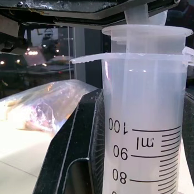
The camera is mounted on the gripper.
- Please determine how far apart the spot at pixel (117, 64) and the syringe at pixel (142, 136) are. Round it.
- 3 cm
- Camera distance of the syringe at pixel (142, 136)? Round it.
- 8 cm
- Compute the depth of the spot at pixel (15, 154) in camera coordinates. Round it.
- 47 cm
